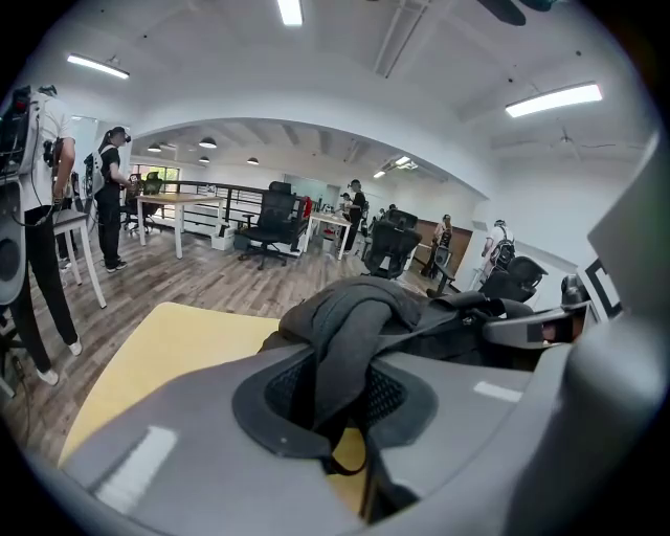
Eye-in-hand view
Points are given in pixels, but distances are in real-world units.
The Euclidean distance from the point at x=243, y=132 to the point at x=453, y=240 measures 6.98 meters.
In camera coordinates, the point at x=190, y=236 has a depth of 2.36 meters.
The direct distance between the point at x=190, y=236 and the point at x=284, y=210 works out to 1.98 meters.
